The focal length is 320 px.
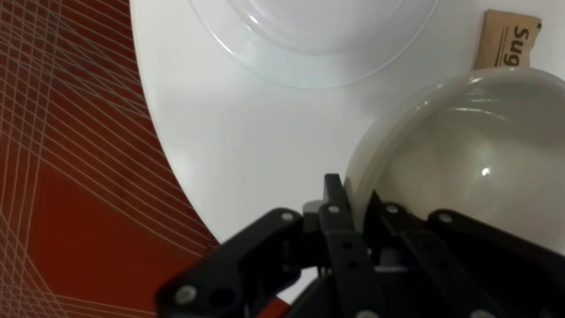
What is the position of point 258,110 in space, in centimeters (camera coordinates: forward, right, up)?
(24.9, -2.1, 3.8)

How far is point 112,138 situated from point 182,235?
0.653 feet

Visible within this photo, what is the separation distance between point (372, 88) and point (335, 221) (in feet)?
0.521

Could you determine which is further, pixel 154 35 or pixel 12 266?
pixel 12 266

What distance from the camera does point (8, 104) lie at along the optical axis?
48.1 centimetres

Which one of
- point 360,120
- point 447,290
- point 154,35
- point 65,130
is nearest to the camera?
point 447,290

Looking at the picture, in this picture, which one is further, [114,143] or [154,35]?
[114,143]

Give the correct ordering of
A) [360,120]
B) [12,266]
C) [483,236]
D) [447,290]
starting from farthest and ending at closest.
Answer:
[12,266]
[360,120]
[483,236]
[447,290]

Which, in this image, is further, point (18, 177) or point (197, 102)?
point (18, 177)

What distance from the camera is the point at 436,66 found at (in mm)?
248

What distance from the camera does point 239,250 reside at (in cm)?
10.0

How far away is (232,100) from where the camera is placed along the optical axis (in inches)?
9.66

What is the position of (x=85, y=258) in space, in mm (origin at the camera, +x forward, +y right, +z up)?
(560, -346, -169)

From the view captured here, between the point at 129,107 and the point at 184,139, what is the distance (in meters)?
0.303

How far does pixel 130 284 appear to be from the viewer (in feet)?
1.914

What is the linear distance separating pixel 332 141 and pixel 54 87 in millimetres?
447

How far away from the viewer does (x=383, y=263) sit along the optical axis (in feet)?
0.390

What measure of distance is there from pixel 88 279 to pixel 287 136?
1.719ft

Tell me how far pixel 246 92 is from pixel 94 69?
35.2 centimetres

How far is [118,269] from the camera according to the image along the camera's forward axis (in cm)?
57.2

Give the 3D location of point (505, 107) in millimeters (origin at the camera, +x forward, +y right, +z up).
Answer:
(162, 109, 26)

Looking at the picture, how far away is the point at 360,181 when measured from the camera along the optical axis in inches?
5.47

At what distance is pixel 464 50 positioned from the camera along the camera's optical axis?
247 millimetres
